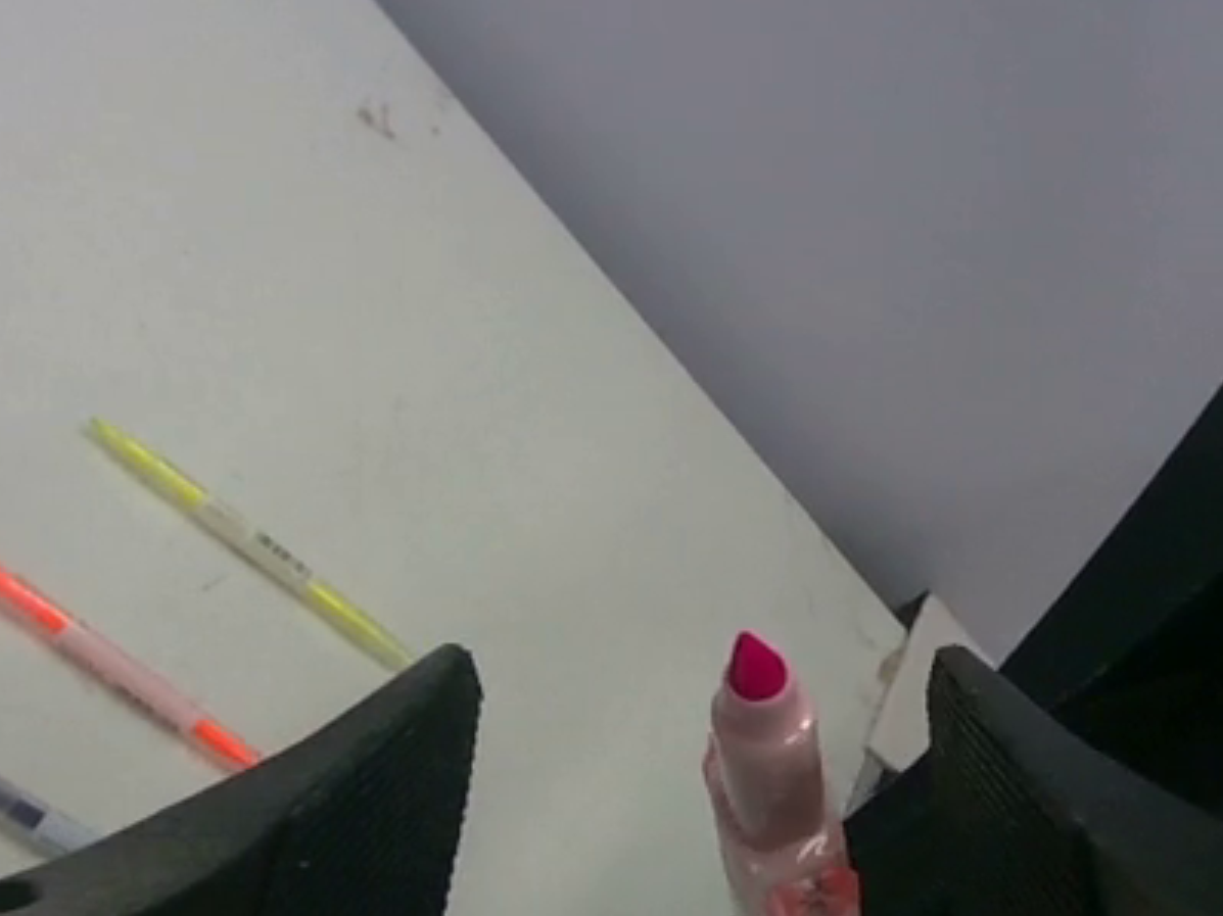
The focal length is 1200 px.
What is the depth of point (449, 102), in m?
0.73
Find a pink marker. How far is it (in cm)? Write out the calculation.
Position in the image: (792, 883)
Edges: (725, 861), (842, 837)
Size in the image = sqrt((842 - 725)^2 + (861 - 837)^2) = 119 px
Actual size ≈ 1.4 cm
Depth = focal length * actual size / size in the image = 1200 * 1.4 / 119 = 14.1 cm
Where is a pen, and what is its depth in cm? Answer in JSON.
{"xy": [160, 476], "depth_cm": 41.7}
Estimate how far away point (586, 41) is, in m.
0.75
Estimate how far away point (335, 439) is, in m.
0.50
